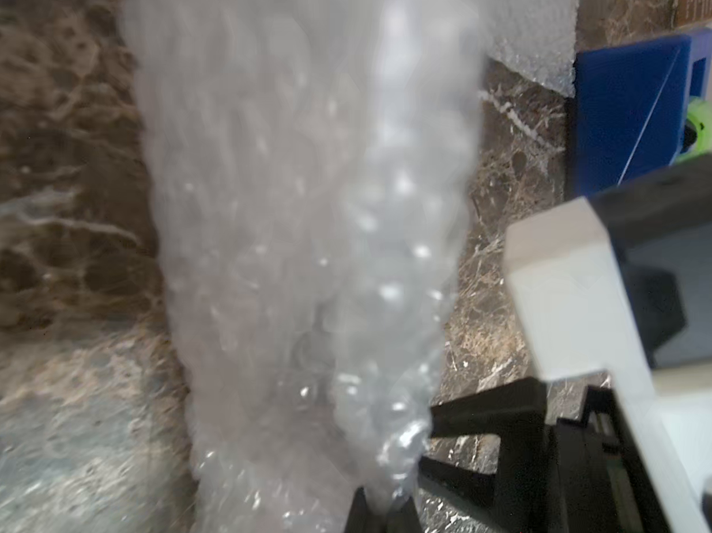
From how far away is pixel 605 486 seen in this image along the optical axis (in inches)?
4.04

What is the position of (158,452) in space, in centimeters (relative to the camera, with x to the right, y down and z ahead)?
(-6.5, 5.8, 13.0)

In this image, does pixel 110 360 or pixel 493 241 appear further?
pixel 493 241

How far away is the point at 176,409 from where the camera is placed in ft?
0.434

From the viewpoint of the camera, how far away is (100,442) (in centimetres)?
12.0

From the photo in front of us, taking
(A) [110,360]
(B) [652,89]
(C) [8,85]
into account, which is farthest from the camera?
(B) [652,89]

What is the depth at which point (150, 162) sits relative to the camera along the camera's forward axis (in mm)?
117

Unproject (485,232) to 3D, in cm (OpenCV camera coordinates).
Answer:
(7.8, -1.9, 22.9)

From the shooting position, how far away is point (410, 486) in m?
0.085

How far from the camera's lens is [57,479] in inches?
4.49

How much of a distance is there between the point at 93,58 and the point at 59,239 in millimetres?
45

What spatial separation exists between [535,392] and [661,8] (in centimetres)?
40.0

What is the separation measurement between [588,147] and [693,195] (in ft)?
0.788

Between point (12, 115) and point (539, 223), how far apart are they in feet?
0.407

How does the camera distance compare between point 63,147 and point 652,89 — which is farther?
point 652,89

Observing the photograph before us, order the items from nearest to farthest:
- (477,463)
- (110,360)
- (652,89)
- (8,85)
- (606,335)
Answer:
(606,335), (8,85), (110,360), (652,89), (477,463)

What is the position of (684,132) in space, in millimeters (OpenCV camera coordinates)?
(210, -80, 238)

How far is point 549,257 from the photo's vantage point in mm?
69

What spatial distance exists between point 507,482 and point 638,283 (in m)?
0.114

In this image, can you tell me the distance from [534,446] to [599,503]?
0.125 feet

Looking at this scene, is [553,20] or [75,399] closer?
[75,399]

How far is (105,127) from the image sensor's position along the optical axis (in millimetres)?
110

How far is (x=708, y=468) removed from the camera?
0.264ft
